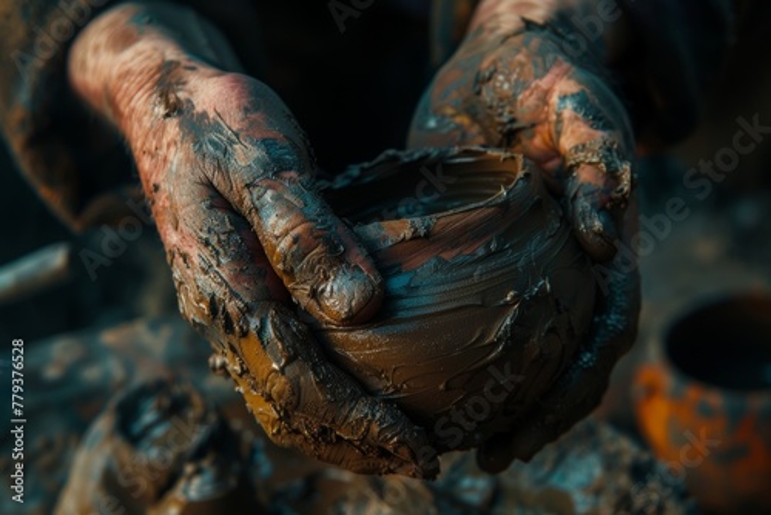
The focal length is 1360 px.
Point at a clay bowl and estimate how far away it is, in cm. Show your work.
Position in the image: (463, 287)
Opposite edges: (441, 151), (481, 438)
Apparent span = √((481 − 441)² + (438 − 151)²) = 290 px
Physical span ≈ 11.0 cm
Distance = focal length × physical span ÷ apparent span = 1360 × 11.0 ÷ 290 = 51.6 cm
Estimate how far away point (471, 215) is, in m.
0.52
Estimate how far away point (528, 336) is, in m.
0.52
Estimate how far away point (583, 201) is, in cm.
54.6
